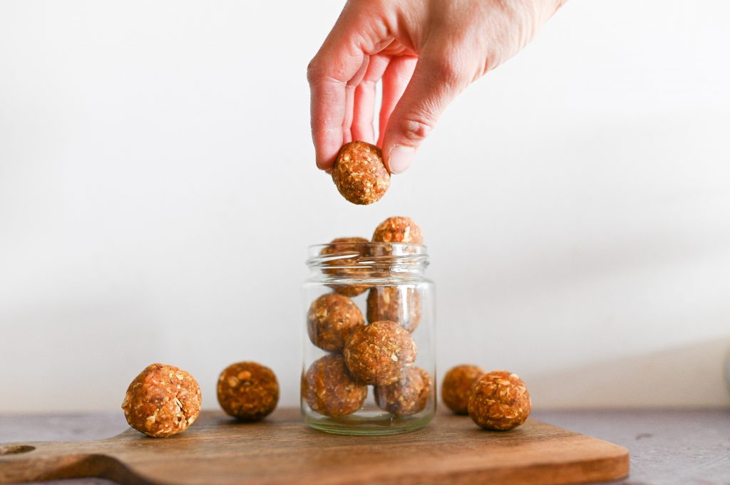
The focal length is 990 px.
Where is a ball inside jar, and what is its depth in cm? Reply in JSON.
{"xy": [379, 353], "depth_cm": 48.4}
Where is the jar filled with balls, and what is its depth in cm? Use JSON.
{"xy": [370, 333], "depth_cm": 48.8}
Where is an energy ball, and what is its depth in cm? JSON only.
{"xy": [162, 401], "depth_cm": 48.5}
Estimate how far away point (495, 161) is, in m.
0.637
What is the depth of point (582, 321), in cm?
63.9
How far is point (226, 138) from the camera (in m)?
0.627
